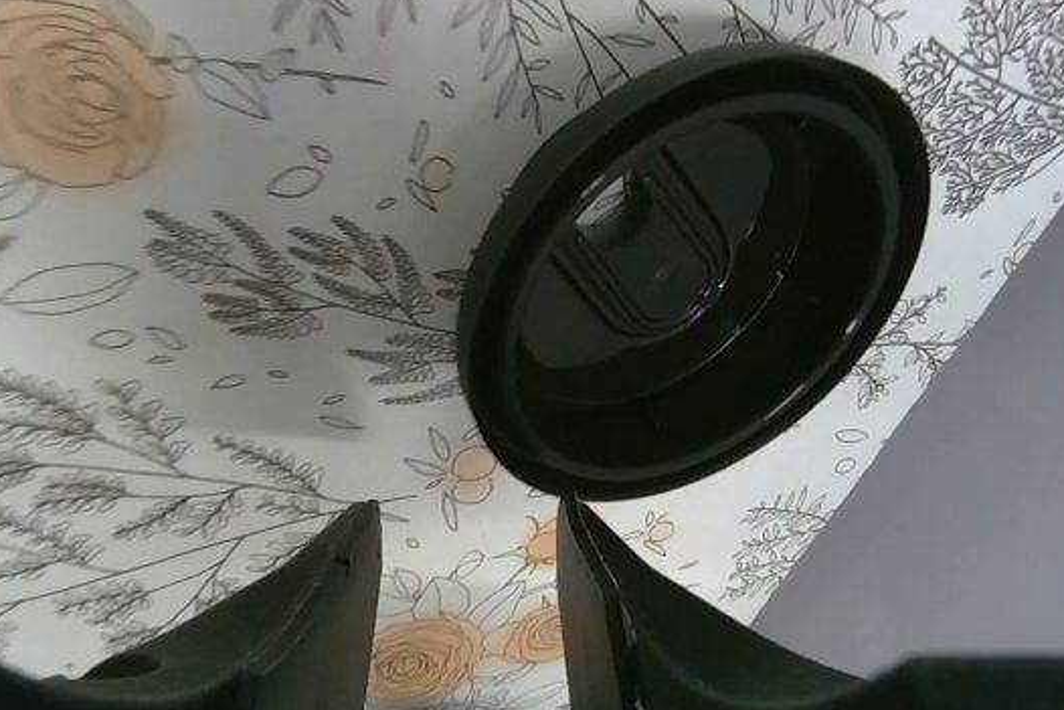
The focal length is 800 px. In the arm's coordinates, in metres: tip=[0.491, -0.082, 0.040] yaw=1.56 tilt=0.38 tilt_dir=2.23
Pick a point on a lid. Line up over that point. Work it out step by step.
Lid: at (698, 255)
Where the gripper would land: (433, 433)
Error right in the picture ≈ 0.052 m
Error up in the picture ≈ 0.039 m
Picture right, in the arm's axes = (cos(yaw), sin(yaw)) = (cos(1.56), sin(1.56)) = (0.011, 1.000)
Picture up, in the arm's axes = (-sin(yaw), cos(yaw)) = (-1.000, 0.011)
Move = error right × picture right + error up × picture up = 0.052 × (0.011, 1.000) + 0.039 × (-1.000, 0.011) = (-0.038, 0.052) m
Goal = tip + move = (0.491, -0.082) + (-0.038, 0.052) = (0.453, -0.030) m
Distance to move = √((-0.038)² + 0.052²) = 0.064 m
Lined up already (within 0.02 m)? 0.064 ≥ 0.02, so no
